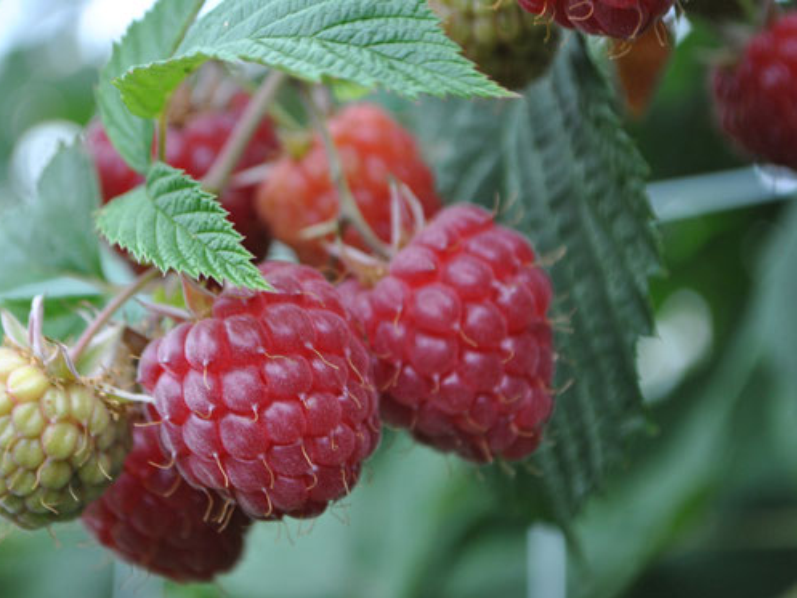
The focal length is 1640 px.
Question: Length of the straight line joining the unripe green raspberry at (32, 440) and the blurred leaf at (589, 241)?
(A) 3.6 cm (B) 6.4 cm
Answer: B

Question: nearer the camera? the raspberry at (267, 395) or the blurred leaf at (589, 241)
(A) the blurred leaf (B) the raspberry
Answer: B

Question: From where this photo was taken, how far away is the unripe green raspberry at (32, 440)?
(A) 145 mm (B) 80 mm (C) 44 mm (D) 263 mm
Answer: A

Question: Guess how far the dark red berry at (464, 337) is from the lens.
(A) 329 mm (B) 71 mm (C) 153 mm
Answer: C

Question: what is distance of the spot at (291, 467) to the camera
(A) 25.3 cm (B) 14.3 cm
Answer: B

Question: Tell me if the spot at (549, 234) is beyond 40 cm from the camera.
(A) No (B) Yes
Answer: A

